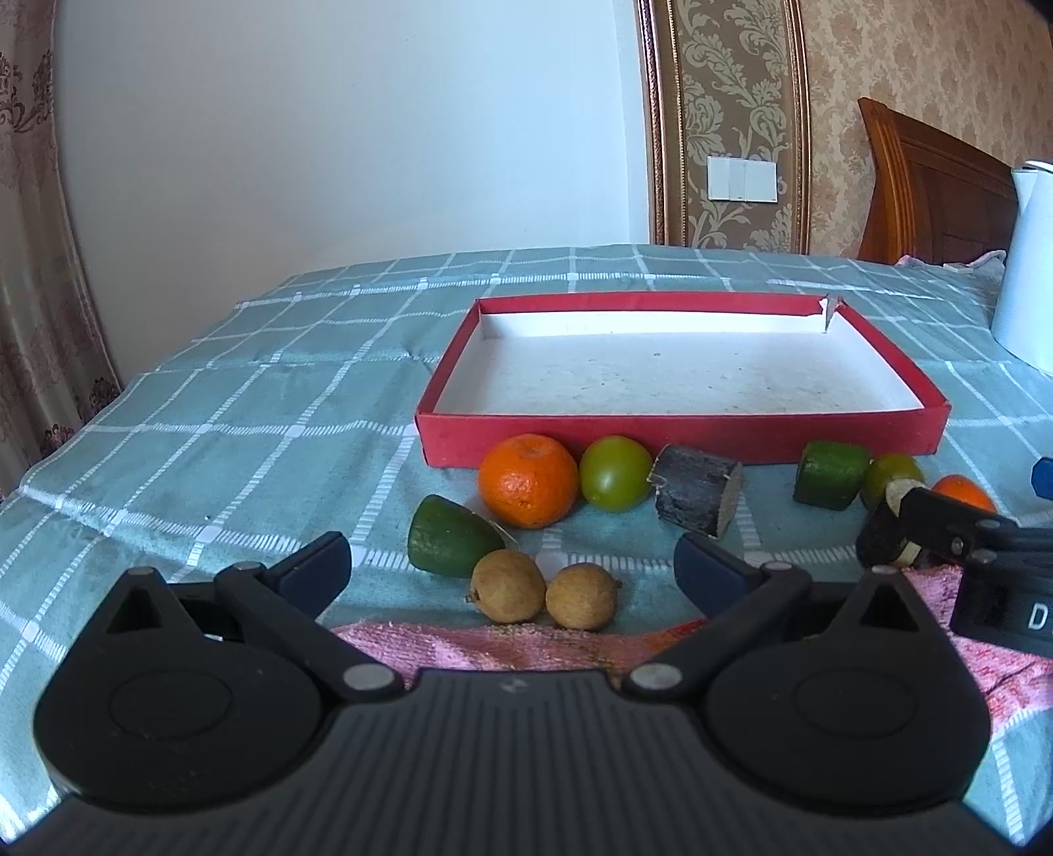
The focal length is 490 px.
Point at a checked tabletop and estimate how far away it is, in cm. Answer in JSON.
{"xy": [199, 420], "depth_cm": 33.2}
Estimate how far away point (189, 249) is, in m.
0.802
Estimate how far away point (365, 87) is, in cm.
72.6
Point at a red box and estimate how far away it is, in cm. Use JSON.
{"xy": [677, 433], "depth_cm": 22.5}
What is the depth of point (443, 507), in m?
0.189
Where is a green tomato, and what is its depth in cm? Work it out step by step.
Location: (615, 472)
Edges: (616, 435), (616, 512)
Size in pixels = 512 - 435 = 77 px
Physical size ≈ 3.4 cm
Distance from the camera = focal length × physical size / size in pixels = 490 × 3.4 / 77 = 21.6 cm
